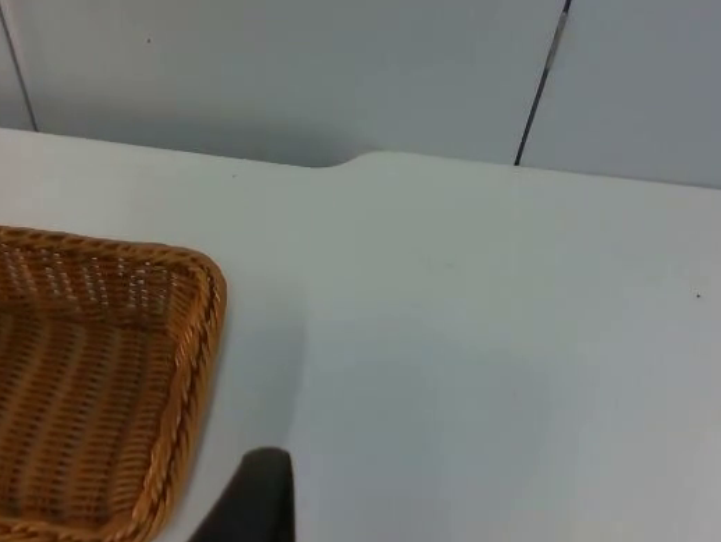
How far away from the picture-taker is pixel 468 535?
1.603 ft

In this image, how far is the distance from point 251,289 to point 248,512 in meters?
0.50

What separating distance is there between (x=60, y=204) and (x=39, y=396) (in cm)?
17.5

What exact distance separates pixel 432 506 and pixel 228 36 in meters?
0.36

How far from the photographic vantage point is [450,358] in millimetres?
566

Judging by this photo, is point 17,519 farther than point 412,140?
No

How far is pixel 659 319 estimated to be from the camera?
1.968 ft

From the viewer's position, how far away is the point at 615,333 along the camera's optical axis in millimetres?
589

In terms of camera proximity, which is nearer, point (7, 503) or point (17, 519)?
point (17, 519)

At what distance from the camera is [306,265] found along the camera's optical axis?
61.0cm

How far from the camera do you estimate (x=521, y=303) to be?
60.1 centimetres

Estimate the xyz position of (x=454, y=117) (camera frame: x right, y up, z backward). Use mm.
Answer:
(72, 118, -659)

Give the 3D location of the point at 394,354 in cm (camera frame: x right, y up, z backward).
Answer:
(2.3, -5.6, -56.5)

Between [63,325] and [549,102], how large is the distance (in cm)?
38.0

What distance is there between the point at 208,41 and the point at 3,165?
18.8cm

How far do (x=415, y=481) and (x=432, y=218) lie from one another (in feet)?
0.72

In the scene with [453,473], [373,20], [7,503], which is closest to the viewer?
[7,503]

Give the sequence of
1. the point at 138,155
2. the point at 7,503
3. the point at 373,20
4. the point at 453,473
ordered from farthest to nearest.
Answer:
1. the point at 138,155
2. the point at 373,20
3. the point at 453,473
4. the point at 7,503

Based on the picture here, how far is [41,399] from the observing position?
513 mm

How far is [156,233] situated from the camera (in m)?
0.62

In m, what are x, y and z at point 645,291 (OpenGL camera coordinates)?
(0.203, -0.015, -0.616)

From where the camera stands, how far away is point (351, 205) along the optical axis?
653mm

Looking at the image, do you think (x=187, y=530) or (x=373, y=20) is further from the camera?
(x=373, y=20)
